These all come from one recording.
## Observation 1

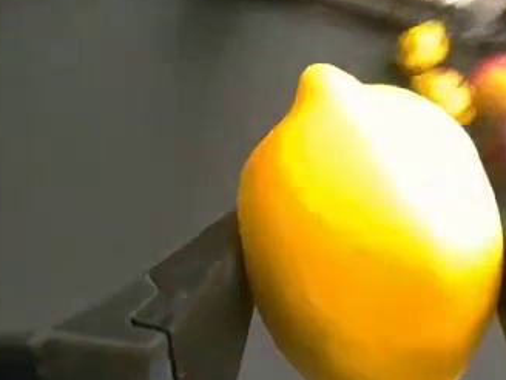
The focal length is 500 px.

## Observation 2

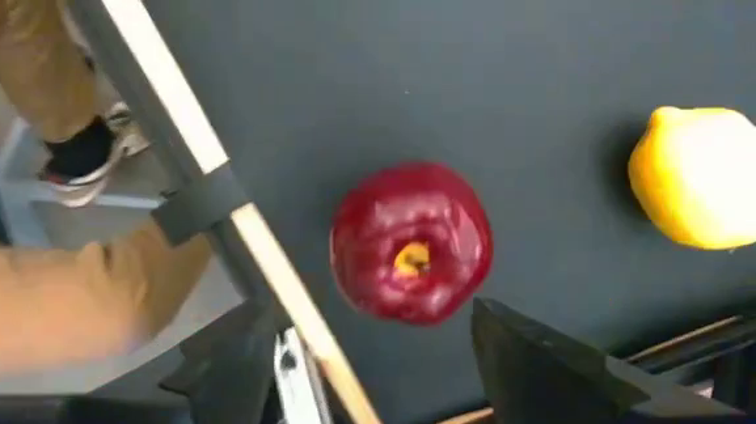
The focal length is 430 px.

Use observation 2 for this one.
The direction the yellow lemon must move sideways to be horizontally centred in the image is left.
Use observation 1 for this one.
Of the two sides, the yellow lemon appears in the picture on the right.
